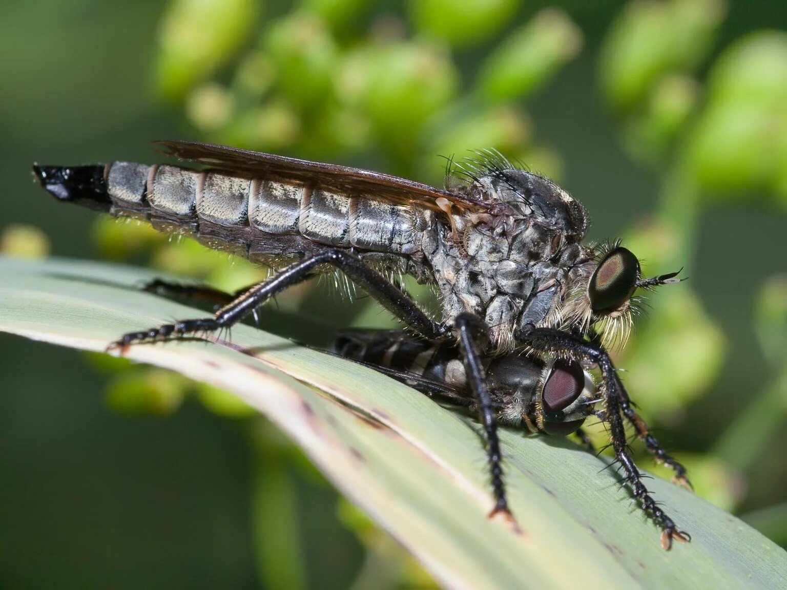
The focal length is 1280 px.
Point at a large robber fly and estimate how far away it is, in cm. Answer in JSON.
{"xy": [430, 240], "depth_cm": 4.2}
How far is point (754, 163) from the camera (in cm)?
4.6
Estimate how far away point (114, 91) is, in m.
0.055
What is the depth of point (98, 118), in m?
0.055
